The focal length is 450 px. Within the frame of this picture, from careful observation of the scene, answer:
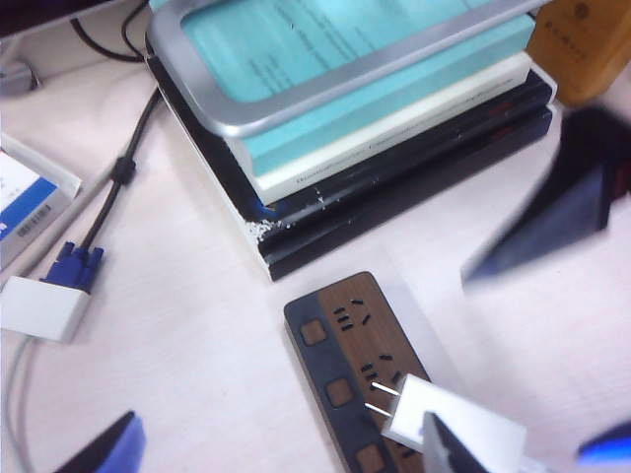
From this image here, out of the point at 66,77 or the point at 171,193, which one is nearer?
the point at 171,193

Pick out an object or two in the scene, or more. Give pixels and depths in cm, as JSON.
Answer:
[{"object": "socket", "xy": [345, 316], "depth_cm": 30.8}]

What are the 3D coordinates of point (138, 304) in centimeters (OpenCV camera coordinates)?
(-14.2, 5.1, 34.4)

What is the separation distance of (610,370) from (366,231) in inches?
8.11

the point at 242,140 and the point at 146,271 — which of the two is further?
the point at 146,271

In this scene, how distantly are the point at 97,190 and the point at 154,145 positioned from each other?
6.5 centimetres

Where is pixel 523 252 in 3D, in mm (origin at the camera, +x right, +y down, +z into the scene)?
(85, 6, 191)

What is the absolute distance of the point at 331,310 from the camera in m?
0.311

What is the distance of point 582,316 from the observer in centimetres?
34.4

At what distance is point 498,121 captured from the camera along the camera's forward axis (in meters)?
0.379

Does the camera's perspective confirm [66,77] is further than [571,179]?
Yes

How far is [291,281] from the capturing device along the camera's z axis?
0.355 meters

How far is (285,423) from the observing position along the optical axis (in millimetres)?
307

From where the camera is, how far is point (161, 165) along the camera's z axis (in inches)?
15.91

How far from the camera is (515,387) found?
12.60 inches

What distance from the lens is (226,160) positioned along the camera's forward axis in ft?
1.136

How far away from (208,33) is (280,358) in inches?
9.74

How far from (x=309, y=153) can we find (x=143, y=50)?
0.248 m
